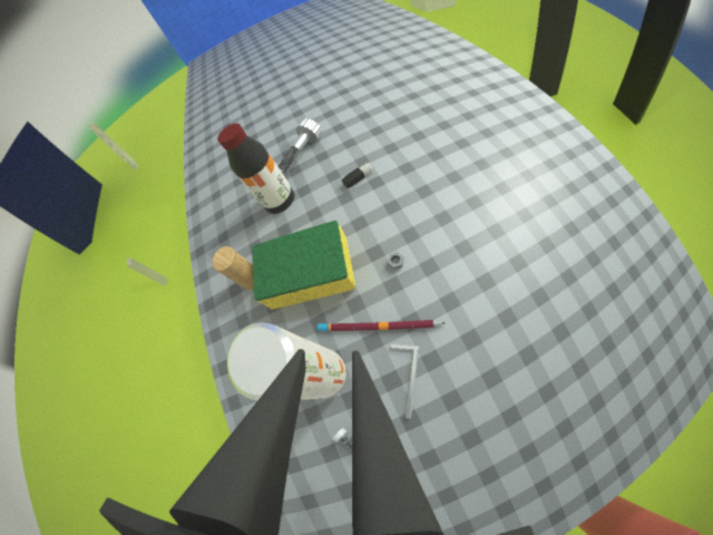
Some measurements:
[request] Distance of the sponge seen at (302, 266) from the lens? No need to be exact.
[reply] About 31 cm.
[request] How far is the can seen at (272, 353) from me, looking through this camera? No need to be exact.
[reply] About 18 cm.
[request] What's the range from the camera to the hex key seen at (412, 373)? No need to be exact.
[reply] About 28 cm.
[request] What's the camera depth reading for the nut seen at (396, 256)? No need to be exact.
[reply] About 33 cm.
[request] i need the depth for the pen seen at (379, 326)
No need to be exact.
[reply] About 30 cm.
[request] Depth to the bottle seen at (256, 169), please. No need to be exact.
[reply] About 32 cm.
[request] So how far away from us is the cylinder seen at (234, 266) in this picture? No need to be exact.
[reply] About 31 cm.
